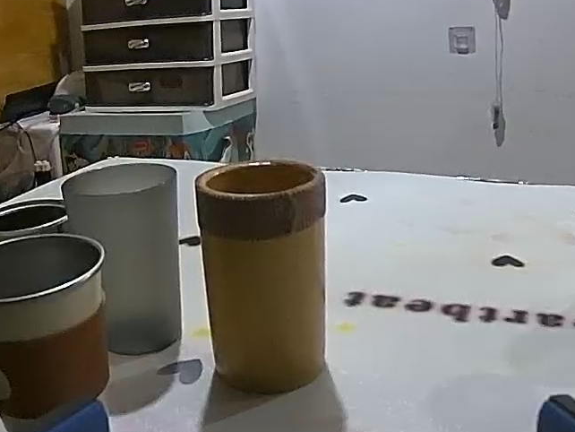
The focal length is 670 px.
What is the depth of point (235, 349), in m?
0.38
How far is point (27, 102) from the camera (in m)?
1.48
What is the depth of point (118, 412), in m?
0.37
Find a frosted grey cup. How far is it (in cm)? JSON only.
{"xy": [126, 206], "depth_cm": 39.1}
